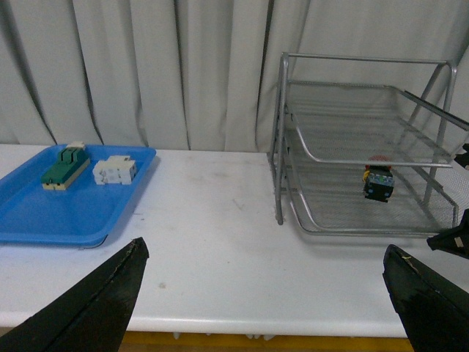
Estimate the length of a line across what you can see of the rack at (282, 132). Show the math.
True span: about 34.0 cm
Edge pixels: (272, 141), (450, 151)
Span in the image = sqrt((450 - 272)^2 + (151 - 141)^2) = 178 px
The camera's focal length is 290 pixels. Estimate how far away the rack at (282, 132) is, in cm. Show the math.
Depth = focal length * true span / span in the image = 290 * 34.0 / 178 = 55.4 cm
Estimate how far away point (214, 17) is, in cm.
57.1
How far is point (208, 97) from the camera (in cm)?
66.6
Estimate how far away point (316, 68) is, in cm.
62.1
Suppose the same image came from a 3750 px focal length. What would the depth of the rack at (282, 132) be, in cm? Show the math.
Depth = focal length * true span / span in the image = 3750 * 34.0 / 178 = 716.3 cm
